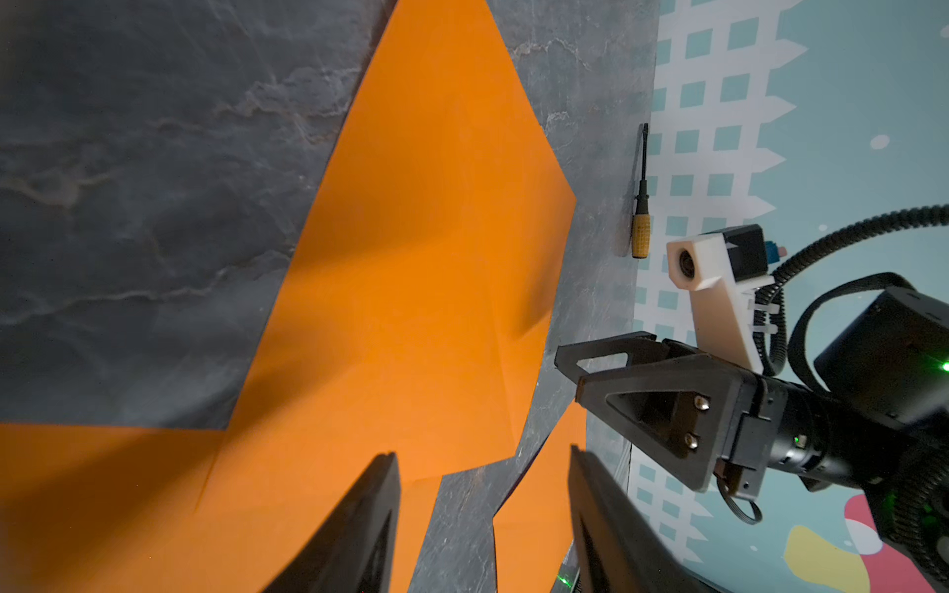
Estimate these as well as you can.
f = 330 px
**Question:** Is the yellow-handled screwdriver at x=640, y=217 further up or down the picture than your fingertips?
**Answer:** up

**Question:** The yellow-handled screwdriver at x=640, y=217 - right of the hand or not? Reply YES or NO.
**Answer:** YES

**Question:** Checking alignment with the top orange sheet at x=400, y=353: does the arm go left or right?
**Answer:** left

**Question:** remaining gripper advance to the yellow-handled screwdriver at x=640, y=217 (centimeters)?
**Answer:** approximately 36.8 cm

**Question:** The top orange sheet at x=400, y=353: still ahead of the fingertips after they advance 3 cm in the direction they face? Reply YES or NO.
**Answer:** YES

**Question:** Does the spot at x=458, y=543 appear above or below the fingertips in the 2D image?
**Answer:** below

